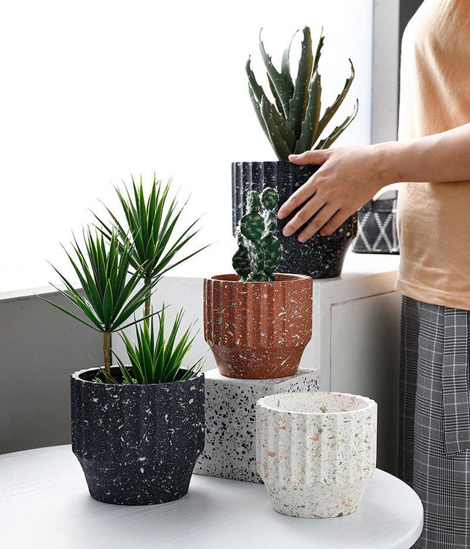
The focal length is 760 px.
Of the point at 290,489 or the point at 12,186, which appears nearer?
the point at 290,489

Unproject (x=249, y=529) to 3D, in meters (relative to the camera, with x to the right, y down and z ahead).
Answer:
(0.01, 0.26, 0.76)

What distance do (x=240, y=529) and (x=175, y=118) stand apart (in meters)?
1.06

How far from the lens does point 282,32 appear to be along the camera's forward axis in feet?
6.29

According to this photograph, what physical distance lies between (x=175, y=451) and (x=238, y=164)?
589 millimetres

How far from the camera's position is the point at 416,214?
1.20 m

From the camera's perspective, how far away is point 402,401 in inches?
54.7

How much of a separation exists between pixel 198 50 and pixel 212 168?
0.26m

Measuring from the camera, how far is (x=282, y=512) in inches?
31.4

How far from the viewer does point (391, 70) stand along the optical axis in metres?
2.46

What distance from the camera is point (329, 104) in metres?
2.18

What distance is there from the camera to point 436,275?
1.17 m

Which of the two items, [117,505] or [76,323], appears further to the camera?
[76,323]

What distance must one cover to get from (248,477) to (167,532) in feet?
0.61

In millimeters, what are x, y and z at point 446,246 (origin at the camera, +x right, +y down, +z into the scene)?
(322, -42, 1150)

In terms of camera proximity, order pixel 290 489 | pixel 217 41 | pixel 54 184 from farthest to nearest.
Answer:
pixel 217 41
pixel 54 184
pixel 290 489

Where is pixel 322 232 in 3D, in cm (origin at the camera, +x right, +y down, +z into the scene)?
(14, -7, 119)

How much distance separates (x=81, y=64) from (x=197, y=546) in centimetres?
94

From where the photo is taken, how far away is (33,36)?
49.9 inches

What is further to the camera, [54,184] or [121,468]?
[54,184]

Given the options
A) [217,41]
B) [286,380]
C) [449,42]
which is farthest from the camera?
[217,41]

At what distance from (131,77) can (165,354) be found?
0.83 m

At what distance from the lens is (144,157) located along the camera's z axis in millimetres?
1532
